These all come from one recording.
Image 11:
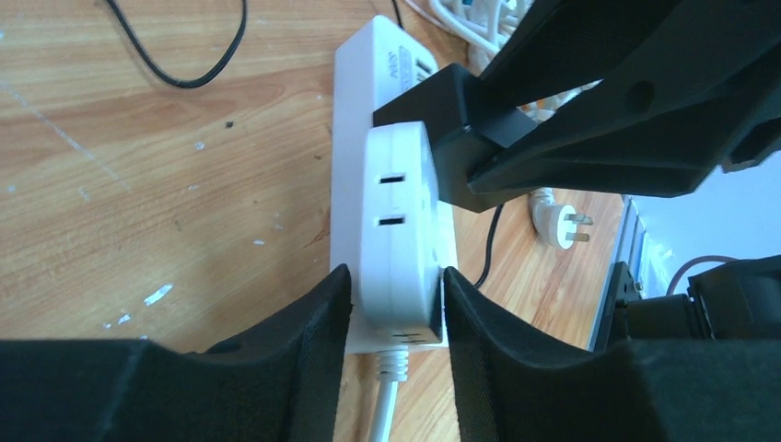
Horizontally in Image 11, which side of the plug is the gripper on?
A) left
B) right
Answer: A
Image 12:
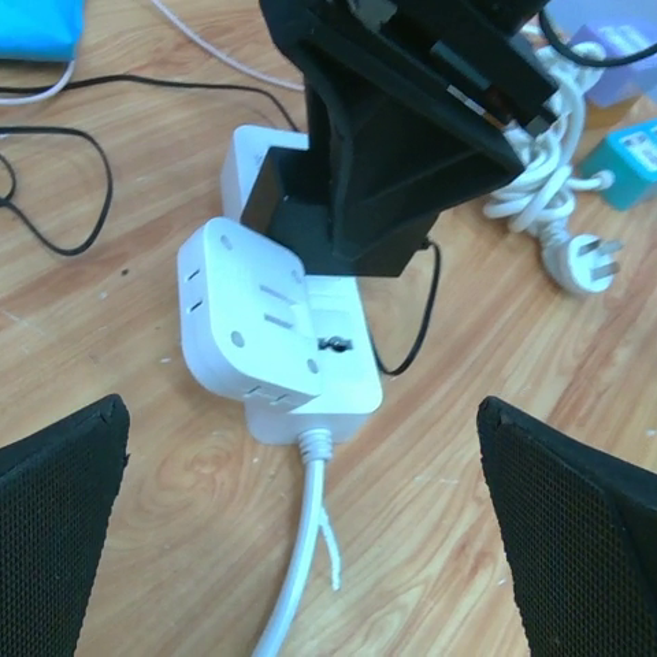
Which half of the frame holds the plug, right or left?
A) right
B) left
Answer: A
